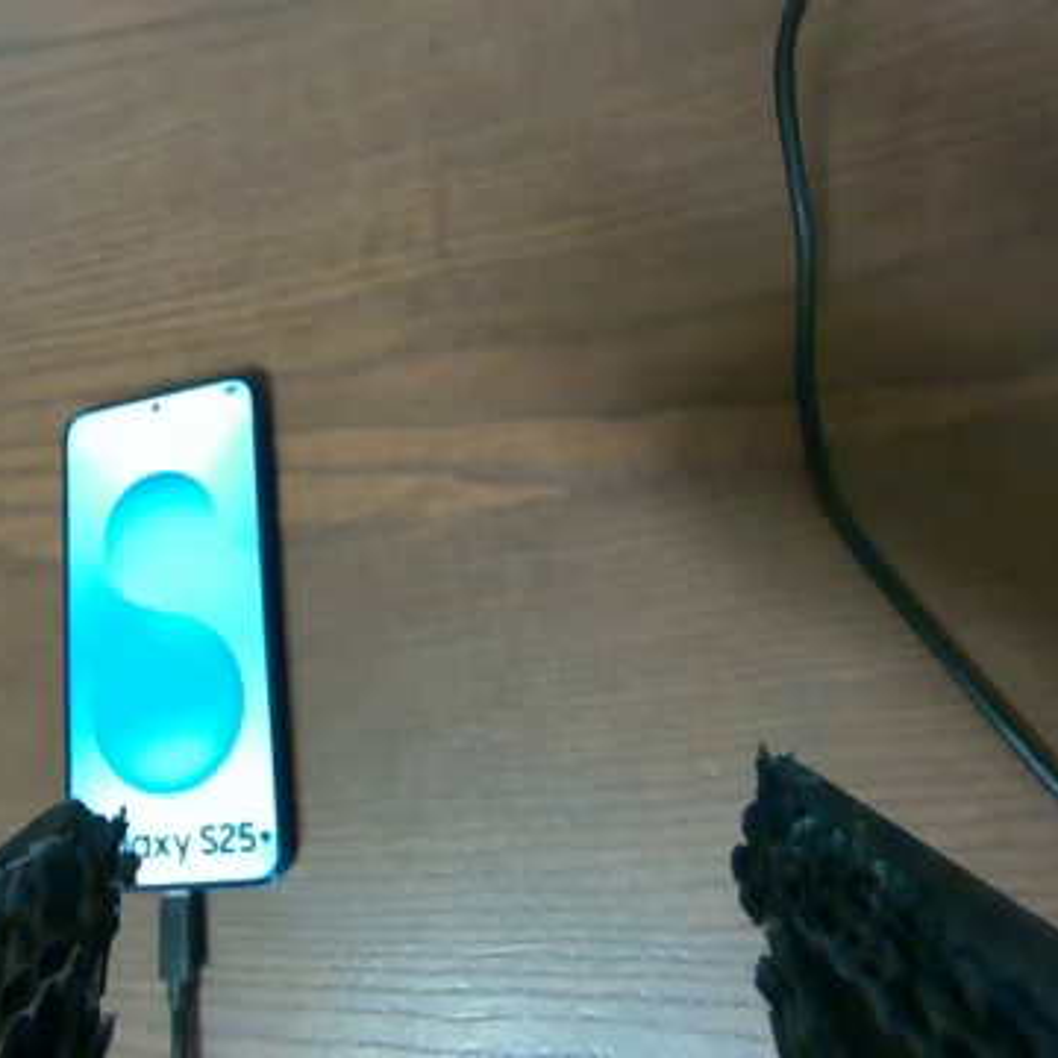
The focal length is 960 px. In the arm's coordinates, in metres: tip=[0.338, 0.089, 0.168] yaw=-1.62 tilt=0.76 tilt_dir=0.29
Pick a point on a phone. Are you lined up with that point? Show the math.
Phone: at (174, 548)
Spot straight below the gripper: (596, 828)
Gap right in the image ≈ -0.128 m
Gap up in the image ≈ 0.084 m
Image right, in the arm's axes = (cos(yaw), sin(yaw)) = (cos(-1.62), sin(-1.62)) = (-0.049, -0.999)
Image up, in the arm's axes = (-sin(yaw), cos(yaw)) = (0.999, -0.049)
Move = gap right × image right + gap up × image up = -0.128 × (-0.049, -0.999) + 0.084 × (0.999, -0.049) = (0.090, 0.124) m
Goal = tip + move = (0.338, 0.089) + (0.090, 0.124) = (0.428, 0.213) m
Length of the move = √(0.090² + 0.124²) = 0.153 m
Lined up (within 0.02 m)? 0.153 ≥ 0.02, so no
